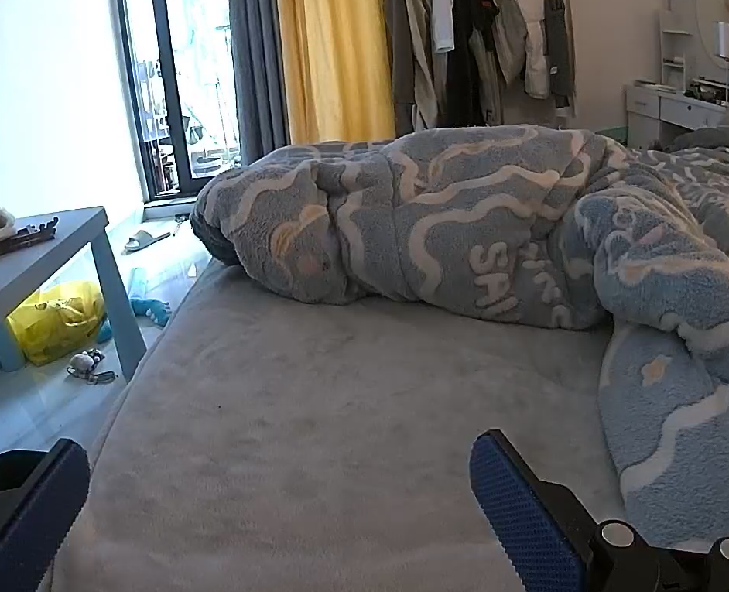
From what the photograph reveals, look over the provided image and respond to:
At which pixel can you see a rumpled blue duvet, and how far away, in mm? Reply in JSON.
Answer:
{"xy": [628, 259], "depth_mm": 384}

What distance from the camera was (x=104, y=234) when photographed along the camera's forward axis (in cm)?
99.2

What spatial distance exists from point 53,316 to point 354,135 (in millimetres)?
1476

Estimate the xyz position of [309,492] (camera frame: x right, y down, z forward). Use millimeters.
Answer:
(-34, 132, 299)

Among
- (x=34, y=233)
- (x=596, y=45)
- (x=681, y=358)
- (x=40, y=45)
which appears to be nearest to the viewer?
(x=681, y=358)

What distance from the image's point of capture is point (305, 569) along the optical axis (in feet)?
0.801

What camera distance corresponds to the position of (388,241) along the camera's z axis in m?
0.524

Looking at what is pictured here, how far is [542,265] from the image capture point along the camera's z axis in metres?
0.535

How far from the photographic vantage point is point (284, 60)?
73.71 inches

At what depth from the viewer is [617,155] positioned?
582mm

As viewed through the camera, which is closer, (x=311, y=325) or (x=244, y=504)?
(x=244, y=504)

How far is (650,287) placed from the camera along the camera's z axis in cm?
34.7

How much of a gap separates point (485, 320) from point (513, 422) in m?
0.178

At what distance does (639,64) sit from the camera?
2035 mm

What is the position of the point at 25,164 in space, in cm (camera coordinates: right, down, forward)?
(-117.2, -48.1, 132.1)

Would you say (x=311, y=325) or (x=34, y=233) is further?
(x=34, y=233)

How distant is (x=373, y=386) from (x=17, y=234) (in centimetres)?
82.4

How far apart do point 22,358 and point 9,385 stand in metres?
0.119
